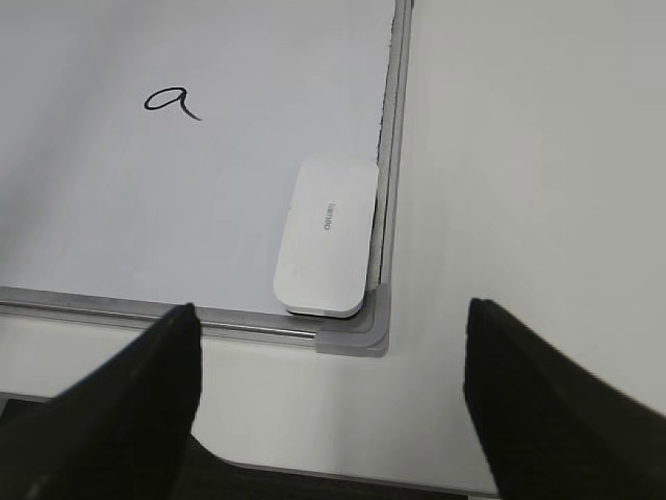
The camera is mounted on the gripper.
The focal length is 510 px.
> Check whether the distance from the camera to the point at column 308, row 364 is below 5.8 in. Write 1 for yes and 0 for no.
0
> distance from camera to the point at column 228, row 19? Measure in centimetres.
It's roughly 57.1 cm from the lens.
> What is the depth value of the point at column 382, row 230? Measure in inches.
The depth is 15.5 in.
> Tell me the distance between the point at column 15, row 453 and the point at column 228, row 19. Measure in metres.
About 0.575 m.
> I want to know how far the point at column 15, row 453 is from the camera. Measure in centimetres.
Close to 6.5 cm.
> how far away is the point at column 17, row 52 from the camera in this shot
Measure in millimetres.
Around 556 mm.
